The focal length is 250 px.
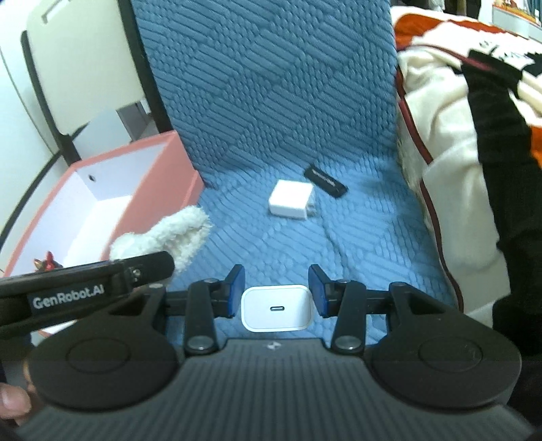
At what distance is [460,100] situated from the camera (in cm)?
21.7

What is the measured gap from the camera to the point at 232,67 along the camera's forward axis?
1.039ft

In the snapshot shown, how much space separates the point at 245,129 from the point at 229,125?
0.085 ft

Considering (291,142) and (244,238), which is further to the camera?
(291,142)

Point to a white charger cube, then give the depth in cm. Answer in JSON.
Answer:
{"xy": [276, 308], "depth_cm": 12.5}

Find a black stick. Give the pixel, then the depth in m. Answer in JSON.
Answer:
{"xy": [325, 181], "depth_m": 0.388}

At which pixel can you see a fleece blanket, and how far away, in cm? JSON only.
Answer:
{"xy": [457, 142], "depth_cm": 20.5}

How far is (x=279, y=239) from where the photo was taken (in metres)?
0.339

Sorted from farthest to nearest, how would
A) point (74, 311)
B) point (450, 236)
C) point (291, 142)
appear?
point (291, 142) > point (450, 236) > point (74, 311)

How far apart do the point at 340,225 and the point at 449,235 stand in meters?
0.149

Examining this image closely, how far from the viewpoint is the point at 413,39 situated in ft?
1.000

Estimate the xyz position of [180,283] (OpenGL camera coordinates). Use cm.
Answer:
(-12.9, -10.0, -31.8)

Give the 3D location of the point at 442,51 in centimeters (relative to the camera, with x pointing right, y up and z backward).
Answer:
(23.9, 22.5, -24.6)

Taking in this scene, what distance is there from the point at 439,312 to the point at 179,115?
40.4 centimetres

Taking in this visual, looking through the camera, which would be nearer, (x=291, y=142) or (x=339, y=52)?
(x=339, y=52)

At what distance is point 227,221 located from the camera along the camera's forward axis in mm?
375

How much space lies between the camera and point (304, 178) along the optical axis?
16.43 inches

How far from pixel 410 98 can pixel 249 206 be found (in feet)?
0.922

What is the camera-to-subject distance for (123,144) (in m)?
0.845

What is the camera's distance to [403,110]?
266 mm
